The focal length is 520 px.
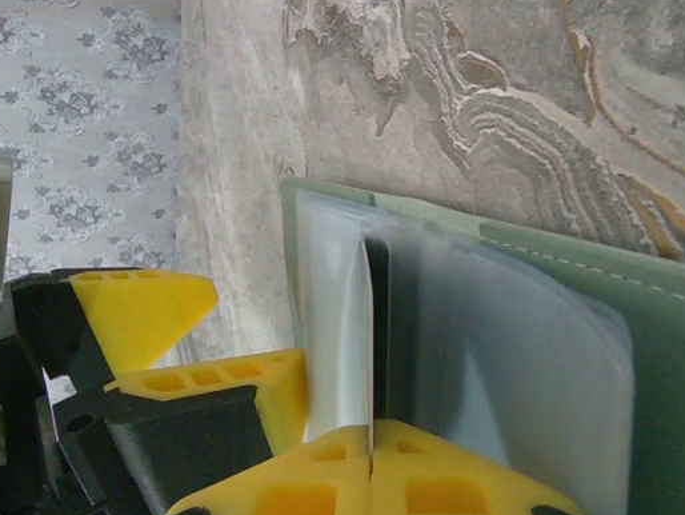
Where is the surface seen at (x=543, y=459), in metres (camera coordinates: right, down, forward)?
(0.034, 0.034, 0.086)

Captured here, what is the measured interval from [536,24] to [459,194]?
35 mm

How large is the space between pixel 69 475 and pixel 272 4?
0.19 metres

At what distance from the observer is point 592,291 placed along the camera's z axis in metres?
0.08

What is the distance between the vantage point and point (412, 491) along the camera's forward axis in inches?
2.78

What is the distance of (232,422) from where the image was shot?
141 millimetres

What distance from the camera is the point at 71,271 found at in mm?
240

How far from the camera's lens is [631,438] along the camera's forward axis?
7.2 cm

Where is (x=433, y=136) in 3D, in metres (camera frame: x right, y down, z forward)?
(0.021, -0.027, 0.116)

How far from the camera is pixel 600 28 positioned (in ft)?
0.25

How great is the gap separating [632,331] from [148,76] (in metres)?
0.54

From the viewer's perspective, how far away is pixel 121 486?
132mm

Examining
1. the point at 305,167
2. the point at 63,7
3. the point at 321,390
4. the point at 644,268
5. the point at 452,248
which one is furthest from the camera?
the point at 63,7

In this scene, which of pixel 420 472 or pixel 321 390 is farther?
pixel 321 390

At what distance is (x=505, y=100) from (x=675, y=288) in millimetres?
45

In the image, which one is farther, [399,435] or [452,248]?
[452,248]

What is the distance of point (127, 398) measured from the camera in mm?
135

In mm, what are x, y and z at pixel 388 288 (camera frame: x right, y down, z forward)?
(12, 8, 131)

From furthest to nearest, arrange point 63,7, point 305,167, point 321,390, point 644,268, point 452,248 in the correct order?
point 63,7, point 305,167, point 321,390, point 452,248, point 644,268

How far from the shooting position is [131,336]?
24.1 centimetres

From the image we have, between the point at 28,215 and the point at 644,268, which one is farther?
the point at 28,215

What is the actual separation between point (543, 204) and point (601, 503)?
0.155 feet

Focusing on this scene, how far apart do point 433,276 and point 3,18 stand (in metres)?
0.51
